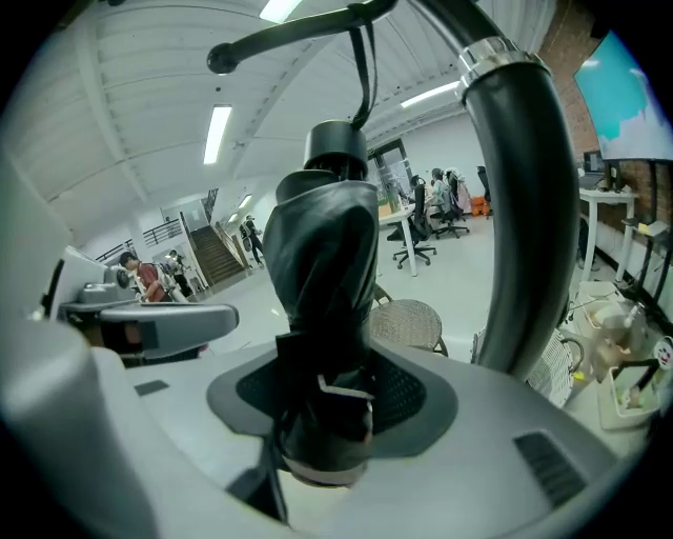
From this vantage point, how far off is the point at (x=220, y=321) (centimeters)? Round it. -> Roughly 10 cm.
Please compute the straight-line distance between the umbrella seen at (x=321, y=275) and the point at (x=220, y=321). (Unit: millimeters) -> Roughly 94 mm.
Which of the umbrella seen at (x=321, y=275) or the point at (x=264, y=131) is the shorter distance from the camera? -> The umbrella seen at (x=321, y=275).
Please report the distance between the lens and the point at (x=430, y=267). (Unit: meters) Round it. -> Roughly 1.84 m.
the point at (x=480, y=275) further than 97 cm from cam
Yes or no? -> Yes.
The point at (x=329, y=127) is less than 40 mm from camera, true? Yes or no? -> No.
